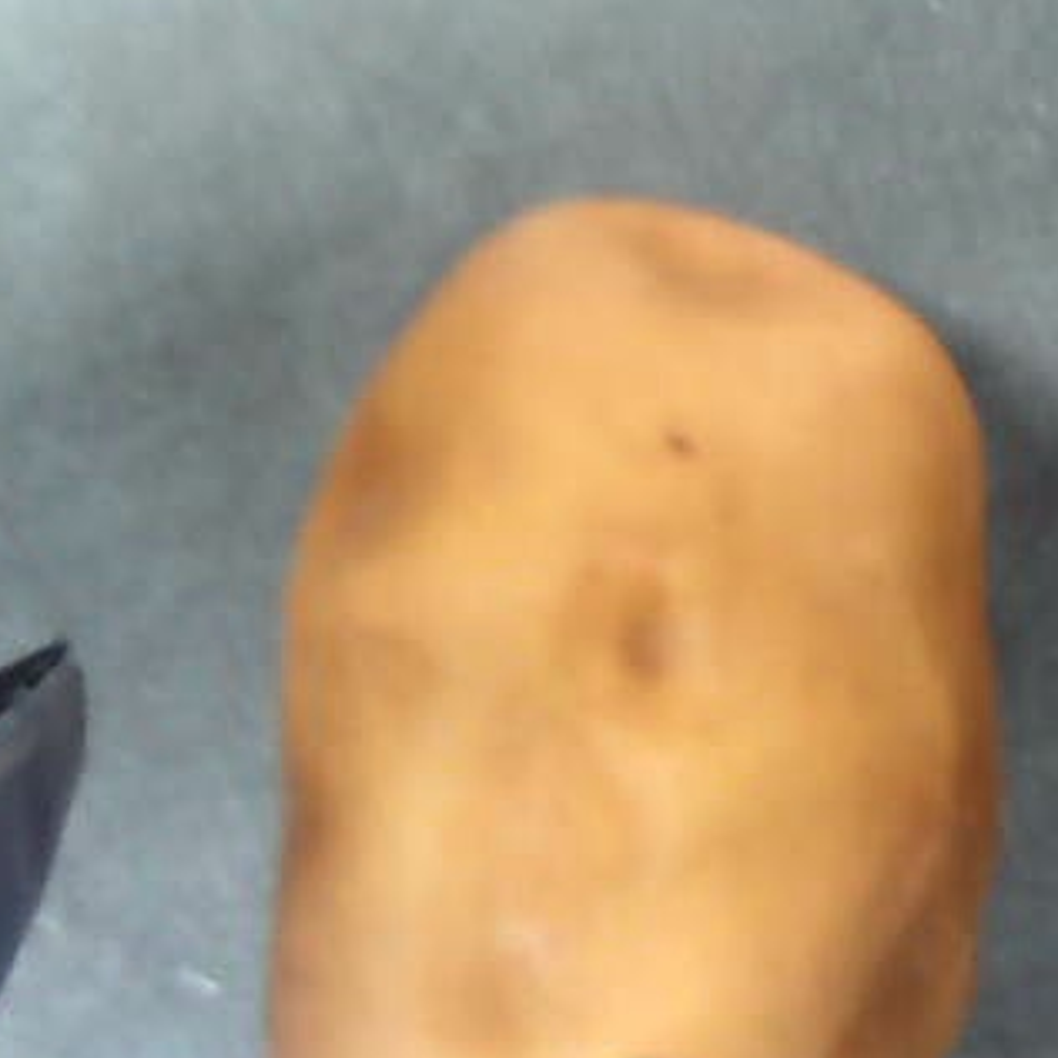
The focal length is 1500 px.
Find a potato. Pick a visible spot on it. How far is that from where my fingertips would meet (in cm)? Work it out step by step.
Where the fingertips would meet: pixel (629, 684), depth ≈ 13.4 cm
Potato: pixel (644, 701), depth ≈ 10.7 cm
Forward = object depth - fingertip depth = 10.7 - 13.4 = -2.7 cm
Right of the fingertips ≈ 0.1 cm
Down from the fingertips ≈ -0.4 cm
Distance = √(forward² + right² + down²) = √((-2.7)² + 0.1² + (-0.4)²) = 2.7 cm
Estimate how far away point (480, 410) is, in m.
0.116
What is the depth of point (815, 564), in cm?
11.0
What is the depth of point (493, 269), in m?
0.126
